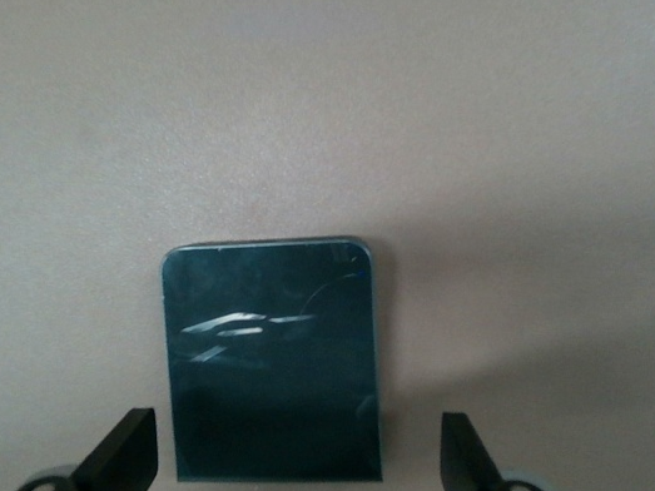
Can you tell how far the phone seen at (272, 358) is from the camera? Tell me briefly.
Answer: Somewhere near 16.8 cm.
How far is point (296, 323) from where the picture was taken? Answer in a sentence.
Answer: It's 16.6 cm away.
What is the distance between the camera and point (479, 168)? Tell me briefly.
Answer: 16.9 cm, roughly.
